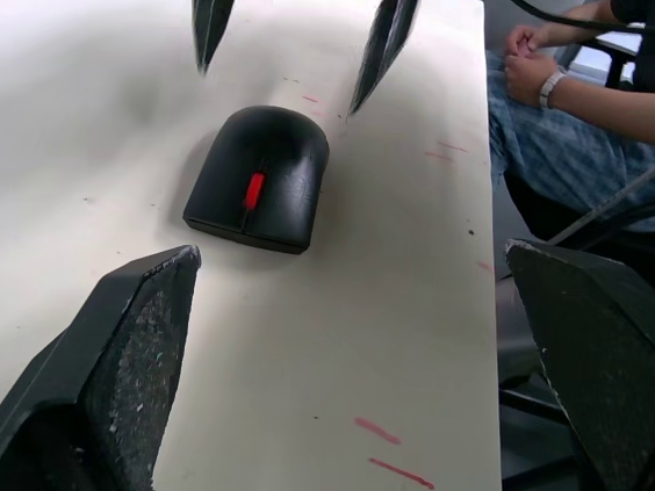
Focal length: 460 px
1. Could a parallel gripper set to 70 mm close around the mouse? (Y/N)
Y
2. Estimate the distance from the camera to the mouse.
200 mm
